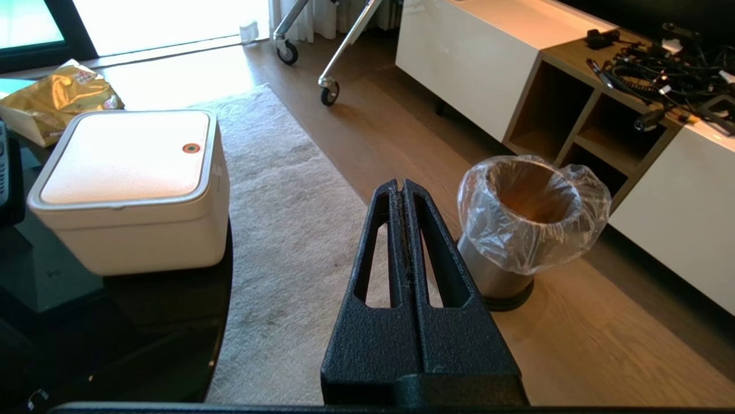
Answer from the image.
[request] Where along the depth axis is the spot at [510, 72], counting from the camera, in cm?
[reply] 106.7
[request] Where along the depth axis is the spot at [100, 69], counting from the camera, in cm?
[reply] 156.6
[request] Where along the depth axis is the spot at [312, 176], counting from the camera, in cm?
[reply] 119.7
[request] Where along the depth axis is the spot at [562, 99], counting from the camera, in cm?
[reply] 115.0
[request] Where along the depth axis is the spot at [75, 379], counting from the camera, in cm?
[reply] 33.8
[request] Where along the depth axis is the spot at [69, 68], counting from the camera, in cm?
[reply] 57.8
